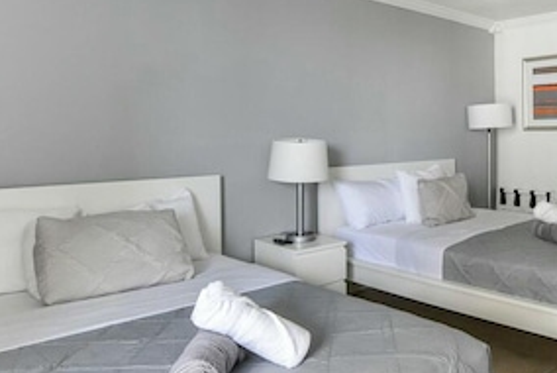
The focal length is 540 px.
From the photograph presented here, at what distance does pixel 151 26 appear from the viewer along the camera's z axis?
130 inches

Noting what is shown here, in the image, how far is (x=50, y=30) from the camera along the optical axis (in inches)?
119

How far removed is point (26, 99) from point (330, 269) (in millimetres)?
1981

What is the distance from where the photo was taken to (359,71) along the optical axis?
431cm

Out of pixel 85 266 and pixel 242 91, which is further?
pixel 242 91

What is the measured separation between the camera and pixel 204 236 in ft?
11.7

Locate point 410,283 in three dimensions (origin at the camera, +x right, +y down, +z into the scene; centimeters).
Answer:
(86, 61, 343)

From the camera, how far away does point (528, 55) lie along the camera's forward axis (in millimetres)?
5106

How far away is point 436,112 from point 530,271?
2429mm

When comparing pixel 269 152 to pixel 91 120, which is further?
pixel 269 152

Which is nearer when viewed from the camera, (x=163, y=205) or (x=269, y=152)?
(x=163, y=205)

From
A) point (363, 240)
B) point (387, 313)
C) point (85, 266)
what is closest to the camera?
point (387, 313)

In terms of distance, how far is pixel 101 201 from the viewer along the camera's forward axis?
317 cm

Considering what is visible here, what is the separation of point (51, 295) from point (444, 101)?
3762 mm

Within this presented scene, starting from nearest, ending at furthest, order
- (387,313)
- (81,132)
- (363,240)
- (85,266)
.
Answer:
(387,313) < (85,266) < (81,132) < (363,240)

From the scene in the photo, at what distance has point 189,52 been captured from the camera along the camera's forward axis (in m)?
3.45

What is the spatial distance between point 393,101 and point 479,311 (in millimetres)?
2130

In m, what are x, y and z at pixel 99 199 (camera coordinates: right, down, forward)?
(-0.92, 0.04, 3.17)

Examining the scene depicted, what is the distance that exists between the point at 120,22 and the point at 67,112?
23.0 inches

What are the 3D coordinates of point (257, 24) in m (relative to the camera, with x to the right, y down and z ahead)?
(-0.13, -1.14, 3.72)

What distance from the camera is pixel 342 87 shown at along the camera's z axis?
4221 millimetres

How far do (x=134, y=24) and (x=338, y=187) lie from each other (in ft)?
5.89

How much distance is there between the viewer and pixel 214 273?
9.45 ft
